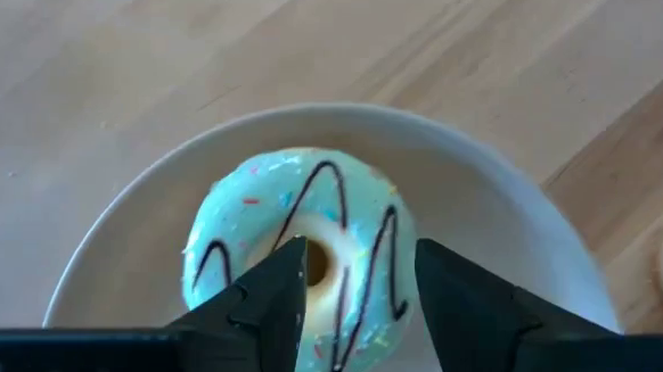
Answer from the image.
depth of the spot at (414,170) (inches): 6
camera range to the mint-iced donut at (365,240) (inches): 5
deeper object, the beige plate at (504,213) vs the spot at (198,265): beige plate at (504,213)
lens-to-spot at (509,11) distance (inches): 7
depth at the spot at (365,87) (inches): 7
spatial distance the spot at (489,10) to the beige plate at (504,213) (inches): 4
